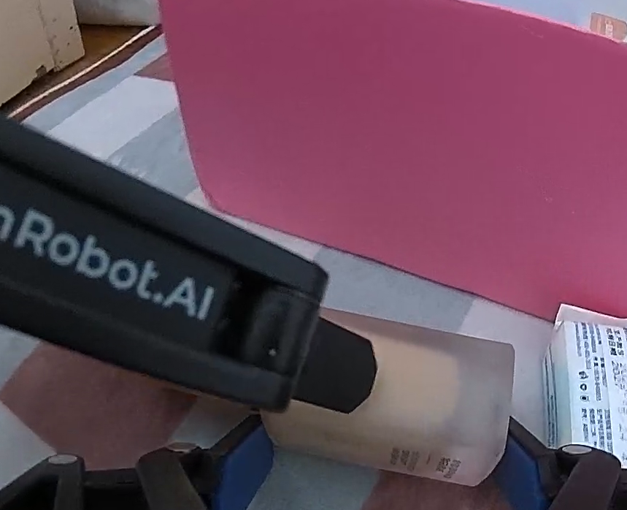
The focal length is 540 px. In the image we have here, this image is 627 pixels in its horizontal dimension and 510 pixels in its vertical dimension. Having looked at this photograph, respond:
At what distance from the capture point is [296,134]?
18.0cm

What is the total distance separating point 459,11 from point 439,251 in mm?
87

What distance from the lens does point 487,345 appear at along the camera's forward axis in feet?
0.409

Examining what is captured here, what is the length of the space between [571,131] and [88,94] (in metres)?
0.304

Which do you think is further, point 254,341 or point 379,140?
point 379,140

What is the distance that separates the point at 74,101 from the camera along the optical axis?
0.323m

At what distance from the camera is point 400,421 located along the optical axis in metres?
0.115

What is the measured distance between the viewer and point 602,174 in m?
0.130

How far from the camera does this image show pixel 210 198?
0.230m

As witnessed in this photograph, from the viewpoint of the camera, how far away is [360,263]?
206 mm

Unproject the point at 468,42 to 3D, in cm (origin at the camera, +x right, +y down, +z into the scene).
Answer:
(3.8, -5.4, 12.6)

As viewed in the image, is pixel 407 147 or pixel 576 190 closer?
pixel 576 190

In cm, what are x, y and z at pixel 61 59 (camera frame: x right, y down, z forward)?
(-19.6, -15.1, 36.7)

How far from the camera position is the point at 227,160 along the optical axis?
20.7 centimetres

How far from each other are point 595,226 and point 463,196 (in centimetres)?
4.2

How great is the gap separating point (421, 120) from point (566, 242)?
58 mm

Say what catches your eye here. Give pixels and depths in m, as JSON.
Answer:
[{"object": "pink box", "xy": [530, 176], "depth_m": 0.144}]
